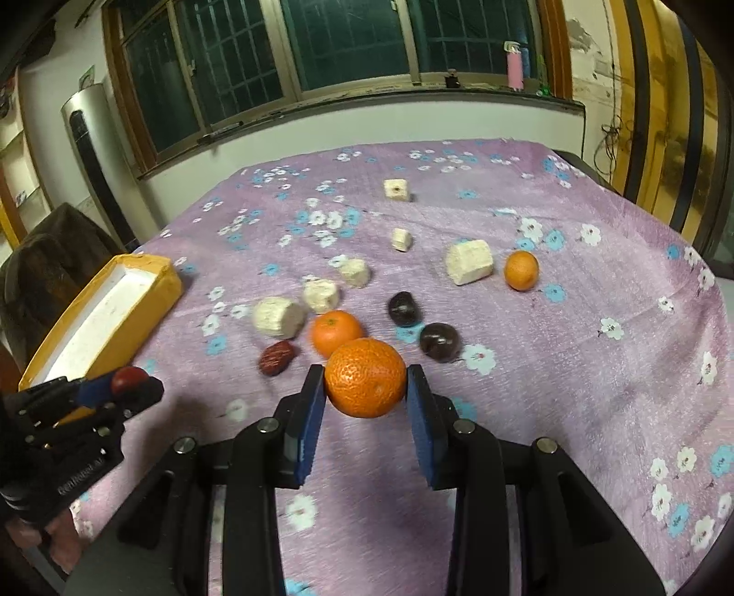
Point to the purple flowered tablecloth. Don't guess: give "can't see it" if it isn't shown.
(x=574, y=367)
Where in the image do you see a pale chunky block, and how far from the camera (in metres)? Don't guess: give "can't see it" if it isn't shown.
(x=469, y=262), 0.201 m
